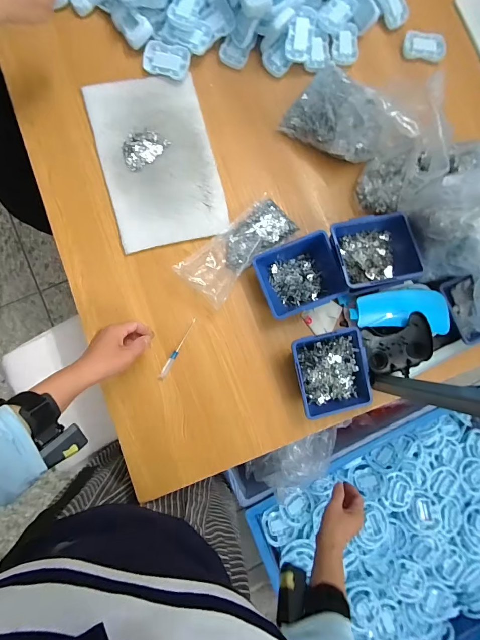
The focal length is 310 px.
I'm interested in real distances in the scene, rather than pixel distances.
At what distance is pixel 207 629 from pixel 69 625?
92 millimetres

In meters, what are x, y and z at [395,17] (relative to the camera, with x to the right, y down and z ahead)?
(0.326, -0.634, 0.657)

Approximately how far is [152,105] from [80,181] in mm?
198

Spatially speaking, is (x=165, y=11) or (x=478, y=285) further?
(x=165, y=11)

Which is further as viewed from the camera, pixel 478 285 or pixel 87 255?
pixel 87 255

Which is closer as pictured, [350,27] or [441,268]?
[441,268]

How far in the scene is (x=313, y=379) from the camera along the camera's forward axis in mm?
532

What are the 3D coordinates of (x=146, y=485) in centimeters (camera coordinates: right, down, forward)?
(-15.5, 27.4, 51.9)

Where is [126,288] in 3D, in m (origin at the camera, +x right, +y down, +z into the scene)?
(-0.205, -0.058, 0.566)

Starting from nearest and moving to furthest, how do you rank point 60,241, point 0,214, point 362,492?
point 60,241 → point 362,492 → point 0,214

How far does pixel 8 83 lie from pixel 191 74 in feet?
1.109

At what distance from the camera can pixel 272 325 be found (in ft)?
1.911

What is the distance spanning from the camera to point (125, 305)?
562mm

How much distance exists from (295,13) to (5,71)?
55.7cm

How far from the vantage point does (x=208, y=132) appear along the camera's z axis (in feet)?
1.991

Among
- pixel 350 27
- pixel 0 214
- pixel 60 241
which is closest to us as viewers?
pixel 60 241

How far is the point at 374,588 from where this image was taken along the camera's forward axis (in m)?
0.838

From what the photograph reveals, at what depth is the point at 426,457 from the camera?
2.971 feet

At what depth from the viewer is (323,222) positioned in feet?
2.009

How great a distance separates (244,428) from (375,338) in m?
0.283

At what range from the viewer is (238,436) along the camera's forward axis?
556mm

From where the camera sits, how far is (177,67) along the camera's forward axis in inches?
23.61

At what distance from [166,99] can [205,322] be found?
0.432 metres
